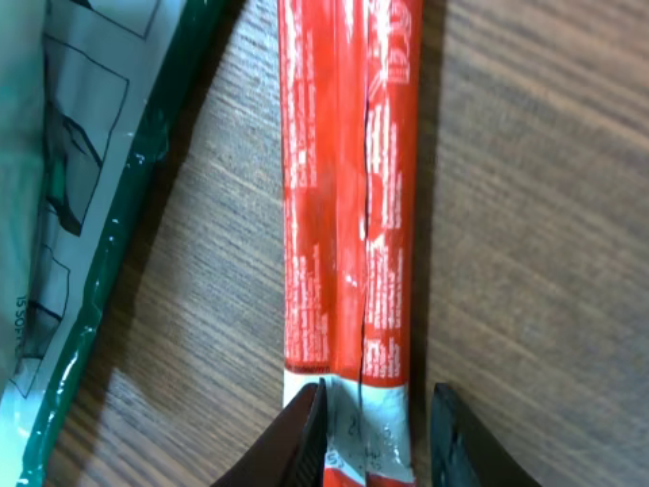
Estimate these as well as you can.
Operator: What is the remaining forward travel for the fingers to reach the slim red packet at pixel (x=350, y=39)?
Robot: ~1 in.
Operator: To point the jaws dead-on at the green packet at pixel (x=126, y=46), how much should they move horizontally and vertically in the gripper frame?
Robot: 2 in left, 3 in up.
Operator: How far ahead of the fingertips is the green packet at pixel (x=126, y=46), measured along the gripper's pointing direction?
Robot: ~1 in.
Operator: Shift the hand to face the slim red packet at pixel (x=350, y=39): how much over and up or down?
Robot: 0 in left, 3 in up.
